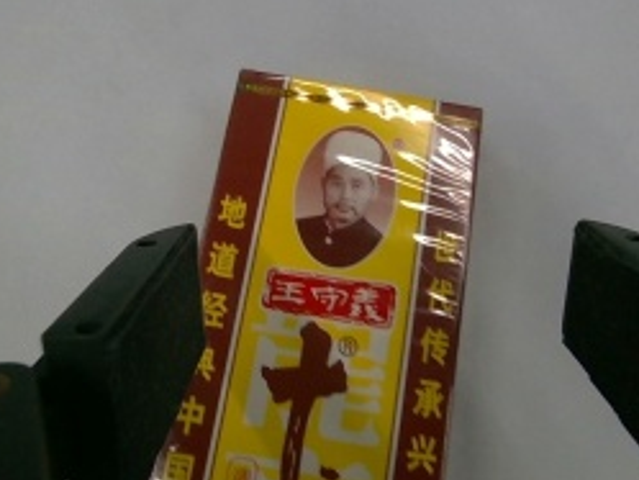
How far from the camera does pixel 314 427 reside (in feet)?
0.38

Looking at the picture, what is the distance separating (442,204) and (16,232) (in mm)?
109

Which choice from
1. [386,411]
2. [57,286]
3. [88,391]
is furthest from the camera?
[57,286]

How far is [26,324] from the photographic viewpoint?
14.3cm

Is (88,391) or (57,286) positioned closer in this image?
(88,391)

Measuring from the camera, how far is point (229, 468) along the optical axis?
11.4 centimetres

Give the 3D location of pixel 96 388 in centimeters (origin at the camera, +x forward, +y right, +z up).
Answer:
(6.5, -2.5, -1.7)

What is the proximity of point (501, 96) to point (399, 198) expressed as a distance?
5.6 cm

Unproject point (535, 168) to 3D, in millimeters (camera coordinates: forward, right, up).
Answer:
(153, 60, 20)

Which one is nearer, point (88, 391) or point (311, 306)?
point (88, 391)

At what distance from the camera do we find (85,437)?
2.62 inches

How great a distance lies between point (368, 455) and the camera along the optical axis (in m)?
0.12

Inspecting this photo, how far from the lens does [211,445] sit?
115mm

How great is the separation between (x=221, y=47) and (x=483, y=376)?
0.12 m

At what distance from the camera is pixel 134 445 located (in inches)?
2.76

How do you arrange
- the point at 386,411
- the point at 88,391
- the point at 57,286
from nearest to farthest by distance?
the point at 88,391, the point at 386,411, the point at 57,286

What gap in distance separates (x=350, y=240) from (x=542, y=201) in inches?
2.42

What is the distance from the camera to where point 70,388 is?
0.214 ft

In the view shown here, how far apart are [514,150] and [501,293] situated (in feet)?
0.13

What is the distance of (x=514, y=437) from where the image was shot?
0.454 ft

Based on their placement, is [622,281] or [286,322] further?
[286,322]

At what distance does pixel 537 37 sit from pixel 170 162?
4.44 inches

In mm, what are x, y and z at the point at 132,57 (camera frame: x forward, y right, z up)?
(158, -53, 52)
